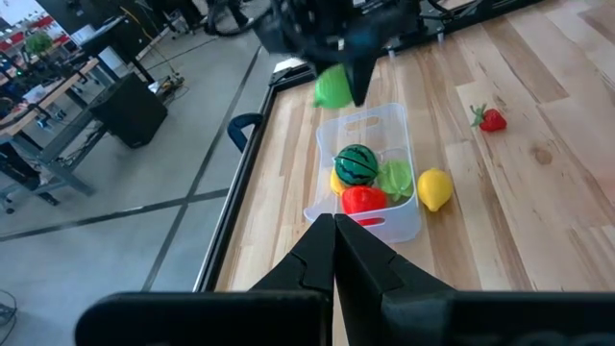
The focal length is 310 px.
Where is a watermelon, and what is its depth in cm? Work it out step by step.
Position in the image: (356, 160)
Opposite edges: (335, 164), (377, 164)
Size in the image = 377 − 335 = 42 px
Physical size ≈ 5.8 cm
Depth = focal length × physical size / size in the image = 310 × 5.8 / 42 = 42.8 cm
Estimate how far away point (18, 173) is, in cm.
272.4
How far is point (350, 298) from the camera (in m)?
0.080
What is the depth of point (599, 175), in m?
0.344
